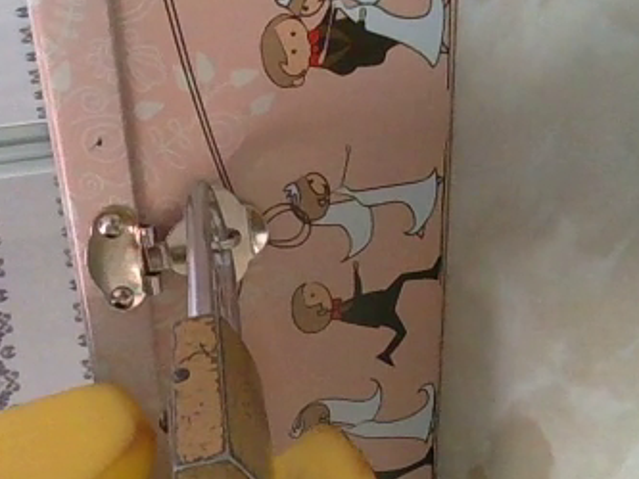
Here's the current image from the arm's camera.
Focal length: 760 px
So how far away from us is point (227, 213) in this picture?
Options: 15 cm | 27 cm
15 cm
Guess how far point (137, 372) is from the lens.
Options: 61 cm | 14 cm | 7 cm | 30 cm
14 cm
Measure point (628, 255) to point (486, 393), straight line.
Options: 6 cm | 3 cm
6 cm
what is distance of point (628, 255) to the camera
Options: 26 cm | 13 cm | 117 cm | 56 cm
13 cm
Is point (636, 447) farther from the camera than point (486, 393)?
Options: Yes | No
No
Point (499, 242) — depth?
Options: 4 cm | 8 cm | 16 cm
16 cm
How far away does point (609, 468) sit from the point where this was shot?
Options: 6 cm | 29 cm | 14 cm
14 cm
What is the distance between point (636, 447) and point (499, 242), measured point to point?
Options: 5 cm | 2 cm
5 cm
